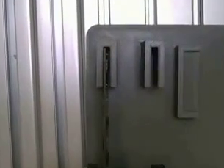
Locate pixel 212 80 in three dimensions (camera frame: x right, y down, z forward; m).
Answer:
(0.083, -0.003, 0.242)

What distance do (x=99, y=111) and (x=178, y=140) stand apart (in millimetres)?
71

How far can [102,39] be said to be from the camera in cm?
23.8

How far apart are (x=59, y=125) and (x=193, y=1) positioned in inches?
6.19

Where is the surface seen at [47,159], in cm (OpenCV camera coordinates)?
(-5.7, 6.6, 25.1)

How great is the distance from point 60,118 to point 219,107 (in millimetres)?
135

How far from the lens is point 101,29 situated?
238 mm

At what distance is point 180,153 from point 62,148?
101 millimetres

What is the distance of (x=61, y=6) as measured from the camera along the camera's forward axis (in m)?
0.244

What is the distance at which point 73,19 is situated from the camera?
0.244 metres

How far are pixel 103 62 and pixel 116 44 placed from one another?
30 mm

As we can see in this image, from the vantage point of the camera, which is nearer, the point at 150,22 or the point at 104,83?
the point at 104,83

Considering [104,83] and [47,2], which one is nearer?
[104,83]

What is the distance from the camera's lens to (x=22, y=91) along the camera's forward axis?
0.809ft

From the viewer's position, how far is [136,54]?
0.239m

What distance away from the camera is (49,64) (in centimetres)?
24.6

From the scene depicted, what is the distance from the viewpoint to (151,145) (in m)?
0.244

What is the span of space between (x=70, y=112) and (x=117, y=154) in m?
0.053

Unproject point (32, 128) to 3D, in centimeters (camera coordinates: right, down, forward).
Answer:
(-7.0, 3.8, 24.9)

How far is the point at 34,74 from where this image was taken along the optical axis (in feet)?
0.808
